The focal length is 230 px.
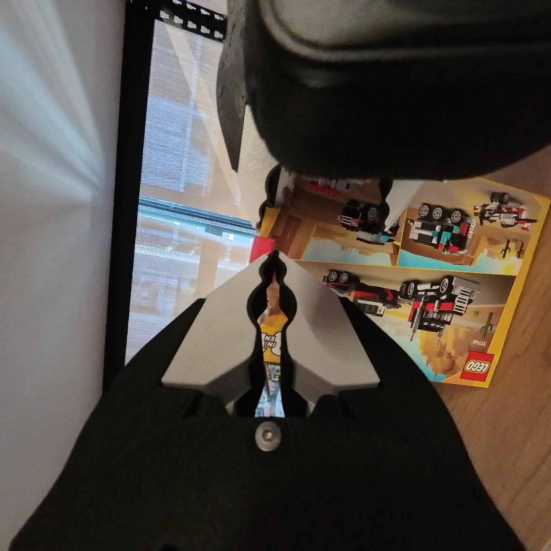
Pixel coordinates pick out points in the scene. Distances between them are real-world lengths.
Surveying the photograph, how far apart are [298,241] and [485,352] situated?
0.220 meters

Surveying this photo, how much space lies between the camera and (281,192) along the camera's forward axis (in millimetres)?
179

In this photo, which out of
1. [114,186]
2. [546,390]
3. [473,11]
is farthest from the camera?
[114,186]

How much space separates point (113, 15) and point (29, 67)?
28.2cm

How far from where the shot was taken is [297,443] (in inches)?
1.93

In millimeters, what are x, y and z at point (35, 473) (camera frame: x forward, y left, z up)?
(477, 495, -409)

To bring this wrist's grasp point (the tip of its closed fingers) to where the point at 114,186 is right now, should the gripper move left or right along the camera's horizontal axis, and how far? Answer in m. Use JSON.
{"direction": "left", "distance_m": 0.405}

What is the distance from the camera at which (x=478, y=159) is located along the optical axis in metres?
0.036

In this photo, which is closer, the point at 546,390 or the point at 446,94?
the point at 446,94

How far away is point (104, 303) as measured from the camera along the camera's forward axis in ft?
2.096

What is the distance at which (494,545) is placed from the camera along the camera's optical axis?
0.040 metres

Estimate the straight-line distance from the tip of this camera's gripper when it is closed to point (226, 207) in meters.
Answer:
0.551

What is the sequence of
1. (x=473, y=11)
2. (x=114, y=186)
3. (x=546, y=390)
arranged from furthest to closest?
(x=114, y=186)
(x=546, y=390)
(x=473, y=11)

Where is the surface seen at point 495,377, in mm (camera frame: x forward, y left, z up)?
(233, -221, -103)

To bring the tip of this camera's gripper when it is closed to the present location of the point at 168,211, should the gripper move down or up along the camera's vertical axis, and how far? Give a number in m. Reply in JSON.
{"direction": "up", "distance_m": 0.161}

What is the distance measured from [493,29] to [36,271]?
561mm

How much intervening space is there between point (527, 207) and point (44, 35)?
642 mm

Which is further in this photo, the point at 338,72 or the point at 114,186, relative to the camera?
the point at 114,186

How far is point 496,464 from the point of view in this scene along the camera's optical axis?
21.9 cm

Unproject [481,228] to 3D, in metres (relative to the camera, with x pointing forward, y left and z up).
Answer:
(0.207, -0.184, 0.042)

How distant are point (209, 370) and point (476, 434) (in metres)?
0.316

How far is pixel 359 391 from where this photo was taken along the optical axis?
63mm

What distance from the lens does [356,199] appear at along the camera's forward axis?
0.188 meters

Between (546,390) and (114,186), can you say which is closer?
(546,390)

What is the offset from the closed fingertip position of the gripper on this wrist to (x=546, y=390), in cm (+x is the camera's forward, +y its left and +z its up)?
(4.3, -23.0, -11.2)

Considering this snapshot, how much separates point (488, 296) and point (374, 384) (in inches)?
9.16

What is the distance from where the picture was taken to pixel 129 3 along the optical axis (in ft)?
1.642
